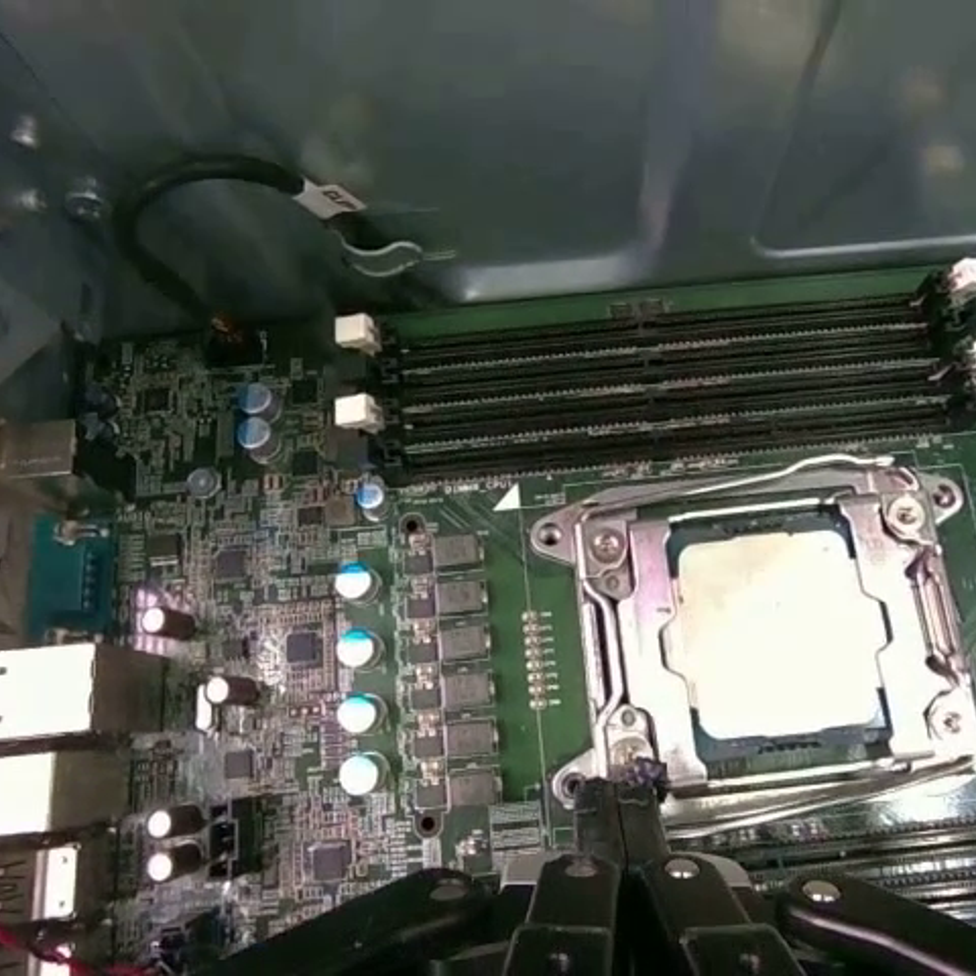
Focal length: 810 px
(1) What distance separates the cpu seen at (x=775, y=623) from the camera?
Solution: 17.8 centimetres
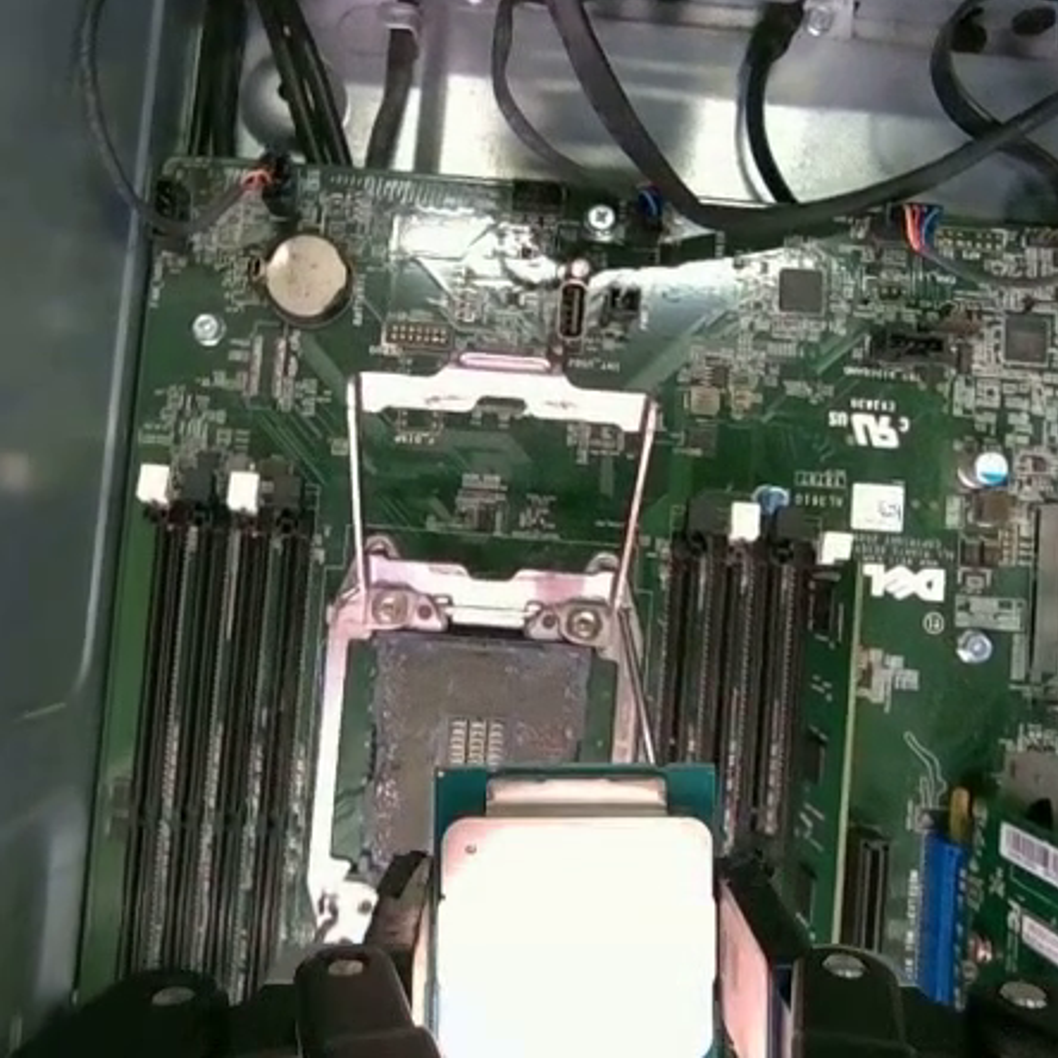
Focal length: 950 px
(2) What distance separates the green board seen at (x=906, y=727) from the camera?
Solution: 23.3 centimetres
